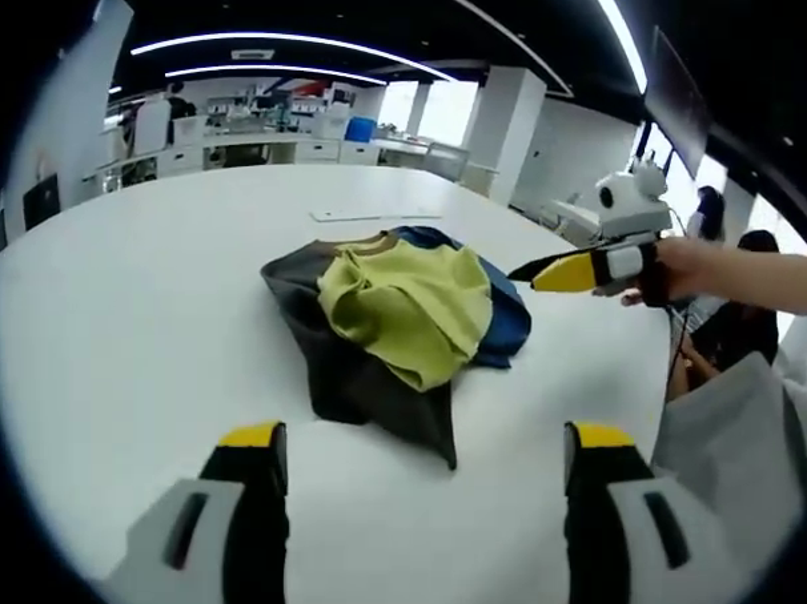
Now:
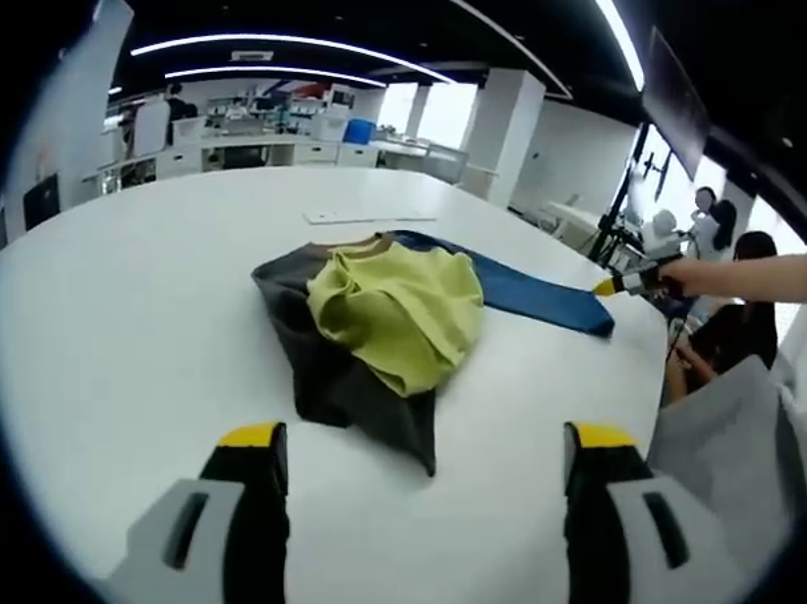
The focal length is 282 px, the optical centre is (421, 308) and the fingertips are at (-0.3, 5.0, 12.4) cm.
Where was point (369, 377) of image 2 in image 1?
[385, 373]
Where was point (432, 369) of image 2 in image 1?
[447, 362]
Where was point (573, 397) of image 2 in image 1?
[583, 389]
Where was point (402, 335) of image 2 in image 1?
[416, 330]
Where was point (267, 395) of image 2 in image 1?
[280, 393]
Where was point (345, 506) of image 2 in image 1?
[364, 502]
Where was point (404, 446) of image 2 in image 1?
[424, 441]
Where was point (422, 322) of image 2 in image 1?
[436, 315]
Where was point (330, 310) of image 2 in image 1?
[343, 307]
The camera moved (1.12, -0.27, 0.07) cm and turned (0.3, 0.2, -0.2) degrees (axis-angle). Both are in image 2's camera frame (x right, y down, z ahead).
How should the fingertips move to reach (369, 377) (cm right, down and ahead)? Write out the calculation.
Match in image 1: (385, 373)
Lens distortion: small
Corrected for the turn = (385, 373) rotated by (-0.3, -0.2, 0.2) degrees = (384, 374)
Parallax in x = 384 - 369 = 15 px
Pixels from centre = 384 - 421 = -37 px
Depth = (focal length * move right - pixels from centre * move ahead) / parallax = (282 * 1.12 - (-37) * 0.07) / 15 = (315.84 - (-2.59)) / 15 = 318.43 / 15 = 21.2 cm
Right of the camera: about -4.1 cm
Down from the camera: about 5.4 cm
From the fingertips = (right, down, depth) - fingertips = (-4.1, 5.4, 21.2) - (-0.3, 5.0, 12.4) = (-3.8, 0.4, 8.8) cm
Would closing now pinch that exact spot? no
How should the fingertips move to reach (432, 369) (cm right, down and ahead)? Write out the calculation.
Match in image 1: (447, 362)
Lens distortion: small
Corrected for the turn = (447, 362) rotated by (-0.3, -0.2, 0.2) degrees = (446, 364)
Parallax in x = 446 - 432 = 14 px
Pixels from centre = 446 - 421 = 25 px
Depth = (focal length * move right - pixels from centre * move ahead) / parallax = (282 * 1.12 - 25 * 0.07) / 14 = (315.84 - 1.75) / 14 = 314.09 / 14 = 22.4 cm
Right of the camera = (x - centre x) * depth / focal length = (432 - 421) * 22.4 / 282 = 0.9 cm
Down from the camera = (y - centre y) * depth / focal length = (369 - 308) * 22.4 / 282 = 4.8 cm
From the fingertips = (right, down, depth) - fingertips = (0.9, 4.8, 22.4) - (-0.3, 5.0, 12.4) = (1.2, -0.2, 10.0) cm
Would closing now pinch that exact spot? no
